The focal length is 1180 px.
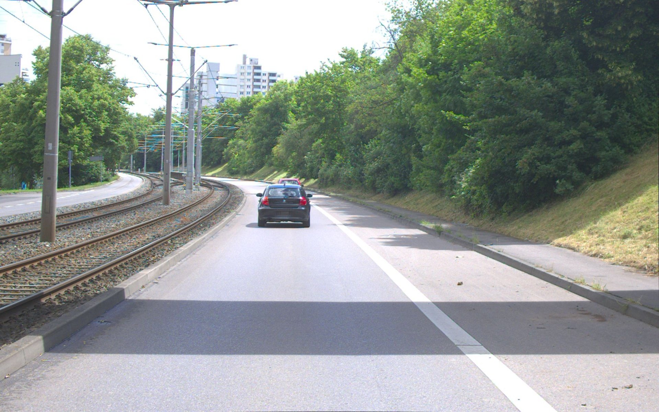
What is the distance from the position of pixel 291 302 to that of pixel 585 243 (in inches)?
434

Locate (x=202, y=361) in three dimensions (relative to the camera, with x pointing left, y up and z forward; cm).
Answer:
(112, -142, 1055)

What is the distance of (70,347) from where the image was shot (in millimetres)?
11211

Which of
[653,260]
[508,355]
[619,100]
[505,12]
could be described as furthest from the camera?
[505,12]

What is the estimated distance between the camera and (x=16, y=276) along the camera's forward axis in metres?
19.3

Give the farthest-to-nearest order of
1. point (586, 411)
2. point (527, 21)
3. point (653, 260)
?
point (527, 21)
point (653, 260)
point (586, 411)

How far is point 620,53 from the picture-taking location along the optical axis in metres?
31.5

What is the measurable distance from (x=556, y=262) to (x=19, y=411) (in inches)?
598

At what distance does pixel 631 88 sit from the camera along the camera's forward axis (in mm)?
31640

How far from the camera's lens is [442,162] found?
51582 millimetres

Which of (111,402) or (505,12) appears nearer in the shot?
(111,402)

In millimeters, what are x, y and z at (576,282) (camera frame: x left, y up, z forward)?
(-3795, -1224, 17941)

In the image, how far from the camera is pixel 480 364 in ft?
34.0

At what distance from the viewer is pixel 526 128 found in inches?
1283

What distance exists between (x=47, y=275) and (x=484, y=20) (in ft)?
83.7

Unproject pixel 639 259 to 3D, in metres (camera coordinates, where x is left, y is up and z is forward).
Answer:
(-5.48, -1.00, 20.67)

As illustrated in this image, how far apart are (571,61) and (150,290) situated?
18.1 m

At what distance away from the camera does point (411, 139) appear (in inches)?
2377

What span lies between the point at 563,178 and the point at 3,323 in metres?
22.2

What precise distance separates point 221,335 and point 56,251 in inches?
562

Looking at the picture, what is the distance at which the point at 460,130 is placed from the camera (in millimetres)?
44128

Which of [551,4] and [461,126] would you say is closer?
[551,4]

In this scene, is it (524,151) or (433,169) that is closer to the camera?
(524,151)
